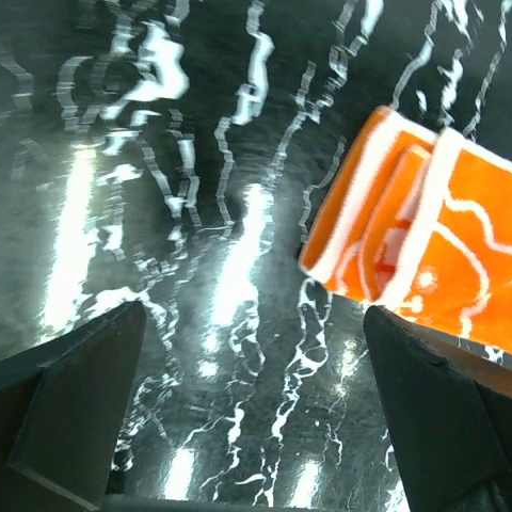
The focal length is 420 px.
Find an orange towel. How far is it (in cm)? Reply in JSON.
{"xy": [436, 232], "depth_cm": 26.6}
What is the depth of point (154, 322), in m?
0.271
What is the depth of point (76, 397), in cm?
9.3
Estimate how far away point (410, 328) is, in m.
0.116
